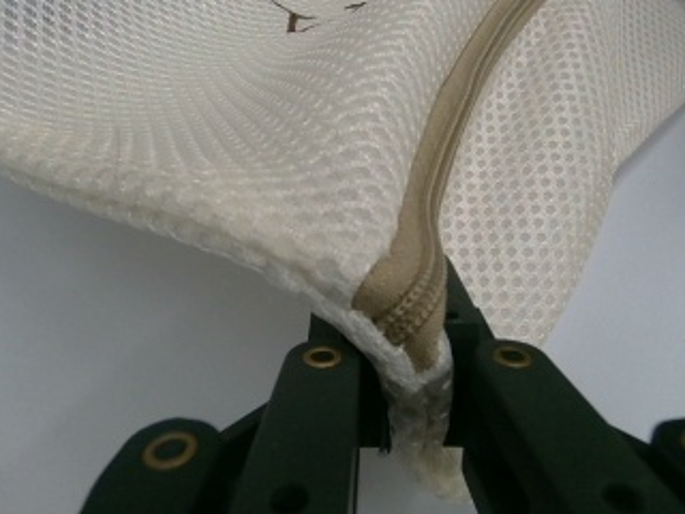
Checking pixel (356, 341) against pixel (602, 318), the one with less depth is pixel (356, 341).
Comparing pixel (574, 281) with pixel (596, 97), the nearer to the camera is pixel (574, 281).
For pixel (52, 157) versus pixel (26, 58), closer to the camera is pixel (52, 157).
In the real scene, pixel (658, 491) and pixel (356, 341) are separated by 44 mm, point to point.
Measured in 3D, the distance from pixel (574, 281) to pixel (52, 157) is 129 mm.
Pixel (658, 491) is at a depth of 47 mm.
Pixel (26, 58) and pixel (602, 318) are 187 mm apart.
